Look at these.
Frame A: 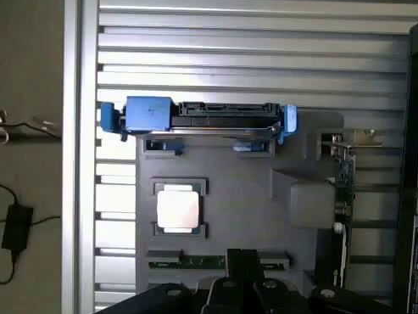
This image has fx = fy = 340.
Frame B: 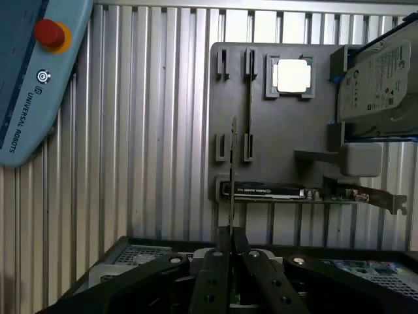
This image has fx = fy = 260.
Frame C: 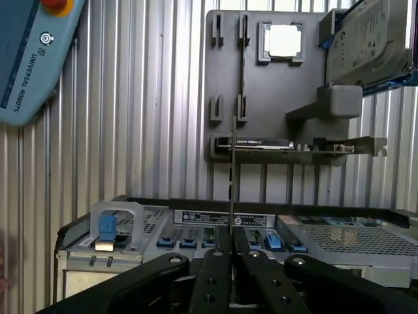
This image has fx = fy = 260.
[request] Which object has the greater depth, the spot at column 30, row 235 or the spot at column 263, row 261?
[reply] The farther one is the spot at column 30, row 235.
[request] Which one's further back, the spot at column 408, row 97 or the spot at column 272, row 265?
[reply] I'd go with the spot at column 408, row 97.
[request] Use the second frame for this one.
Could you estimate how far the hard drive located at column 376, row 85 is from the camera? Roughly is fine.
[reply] 267 millimeters or so.
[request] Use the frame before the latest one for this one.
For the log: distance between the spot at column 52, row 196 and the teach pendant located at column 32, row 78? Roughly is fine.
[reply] About 158 millimeters, straight-line.
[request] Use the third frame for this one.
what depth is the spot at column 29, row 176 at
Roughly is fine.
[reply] 375 millimeters, roughly.
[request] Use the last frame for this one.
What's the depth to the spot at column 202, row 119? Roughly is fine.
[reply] The spot at column 202, row 119 sits about 374 millimeters away.
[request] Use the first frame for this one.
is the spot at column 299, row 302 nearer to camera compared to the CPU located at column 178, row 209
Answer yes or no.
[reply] yes
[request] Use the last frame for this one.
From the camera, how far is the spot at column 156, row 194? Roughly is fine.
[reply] 378 millimeters or so.
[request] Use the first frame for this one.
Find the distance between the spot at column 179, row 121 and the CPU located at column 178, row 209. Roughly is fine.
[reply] Best guess: 156 millimeters.
